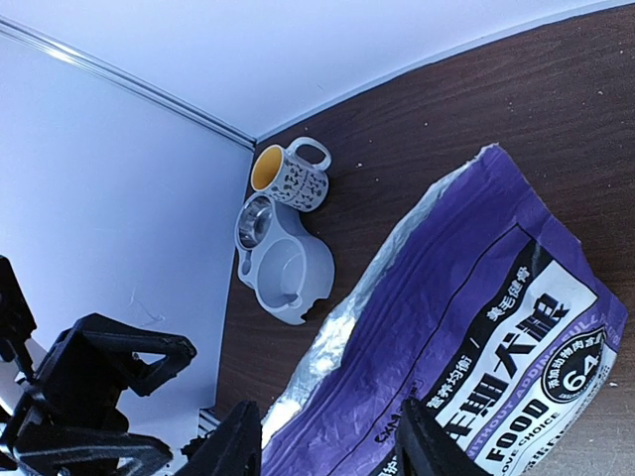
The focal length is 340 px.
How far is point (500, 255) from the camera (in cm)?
14.4
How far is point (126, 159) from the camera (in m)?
0.668
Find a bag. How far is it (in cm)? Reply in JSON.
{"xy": [486, 319], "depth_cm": 15.3}
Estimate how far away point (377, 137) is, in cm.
57.6
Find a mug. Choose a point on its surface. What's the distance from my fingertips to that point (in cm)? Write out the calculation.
Where the fingertips would meet: at (327, 415), depth: about 9.2 cm
Mug: at (296, 182), depth: about 56.6 cm
Ahead = object depth - fingertip depth = 56.6 - 9.2 = 47.4 cm
Right of the fingertips: about -4.6 cm
Down from the fingertips: about -14.4 cm
Total distance = sqrt(ahead^2 + right^2 + down^2) = sqrt(47.4^2 + (-4.6)^2 + (-14.4)^2) = 49.8 cm
